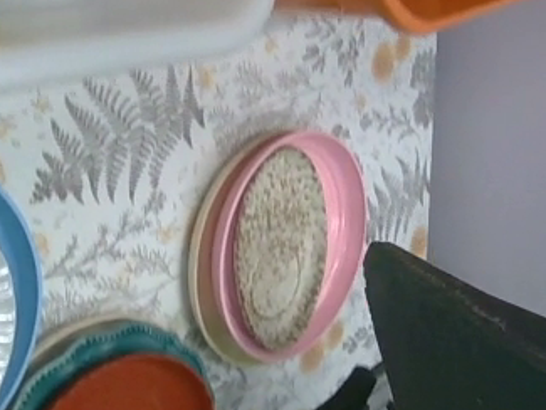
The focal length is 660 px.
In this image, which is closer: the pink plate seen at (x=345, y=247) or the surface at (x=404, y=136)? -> the pink plate seen at (x=345, y=247)
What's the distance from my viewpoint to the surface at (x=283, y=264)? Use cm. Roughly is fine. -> 58 centimetres
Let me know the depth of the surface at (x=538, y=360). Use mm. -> 86 millimetres
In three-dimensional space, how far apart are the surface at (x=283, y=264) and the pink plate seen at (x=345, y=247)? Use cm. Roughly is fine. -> 7 centimetres
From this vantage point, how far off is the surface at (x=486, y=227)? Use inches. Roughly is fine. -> 33 inches
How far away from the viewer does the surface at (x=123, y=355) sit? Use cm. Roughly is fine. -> 44 centimetres
